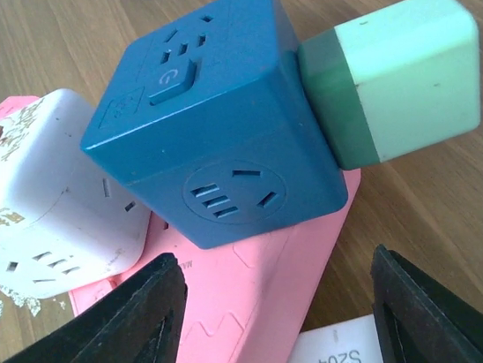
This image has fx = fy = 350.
If I tell someone standing where the camera is to look left of the white power strip at [349, 341] to find the blue cube at [204, 126], is that correct advice?
=> Yes
Would a robot that believes the white power strip at [349, 341] is further right than the blue cube at [204, 126] in this view be mistaken?
=> No
To approach the green plug at [390, 78], should a gripper at the image's centre head right or left in the picture?
=> Right
